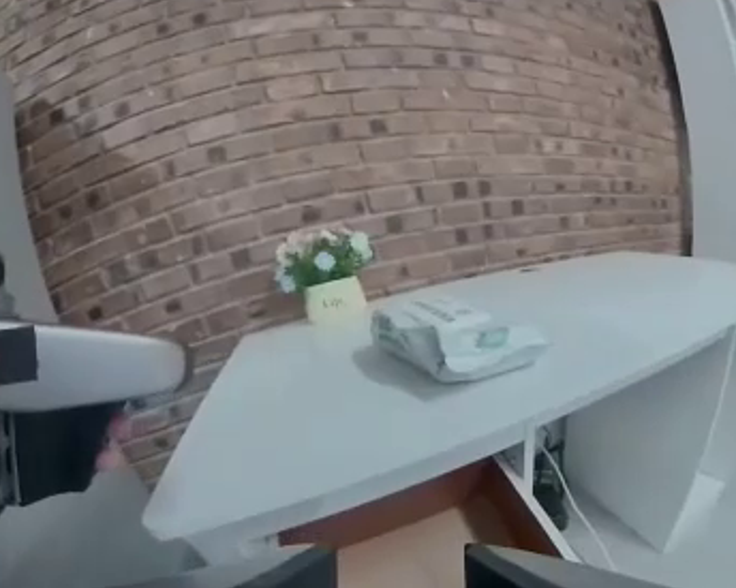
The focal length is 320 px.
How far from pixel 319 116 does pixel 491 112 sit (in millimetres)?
450

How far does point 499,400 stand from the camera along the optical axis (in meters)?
0.235

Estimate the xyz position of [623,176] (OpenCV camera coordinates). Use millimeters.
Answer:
(885, -481, 978)

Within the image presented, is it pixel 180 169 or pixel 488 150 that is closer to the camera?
pixel 180 169

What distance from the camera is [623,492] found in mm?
637

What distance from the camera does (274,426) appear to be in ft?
0.918

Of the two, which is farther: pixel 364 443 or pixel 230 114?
pixel 230 114

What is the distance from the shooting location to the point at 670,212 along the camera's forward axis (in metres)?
1.065

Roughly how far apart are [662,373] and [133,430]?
4.195 ft

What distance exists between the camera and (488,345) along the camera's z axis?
10.09 inches

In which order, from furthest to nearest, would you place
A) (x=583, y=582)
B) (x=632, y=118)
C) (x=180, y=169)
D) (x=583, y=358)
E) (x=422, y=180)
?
1. (x=632, y=118)
2. (x=422, y=180)
3. (x=180, y=169)
4. (x=583, y=358)
5. (x=583, y=582)

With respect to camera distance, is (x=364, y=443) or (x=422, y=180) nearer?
(x=364, y=443)

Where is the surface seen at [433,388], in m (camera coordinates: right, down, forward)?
(0.059, 0.085, 0.283)

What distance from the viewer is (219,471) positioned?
0.226 meters

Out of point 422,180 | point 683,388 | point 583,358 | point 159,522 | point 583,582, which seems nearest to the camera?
point 583,582

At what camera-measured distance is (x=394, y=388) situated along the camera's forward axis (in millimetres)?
302

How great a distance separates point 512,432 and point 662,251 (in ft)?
4.728

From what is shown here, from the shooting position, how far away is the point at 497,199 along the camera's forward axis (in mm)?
868

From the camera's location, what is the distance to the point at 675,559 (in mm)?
444

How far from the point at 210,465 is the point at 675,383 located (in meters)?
0.845

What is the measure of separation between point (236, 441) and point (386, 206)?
0.652 metres

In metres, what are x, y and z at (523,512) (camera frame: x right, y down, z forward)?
(0.175, 0.242, 0.284)

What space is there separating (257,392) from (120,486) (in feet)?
2.049
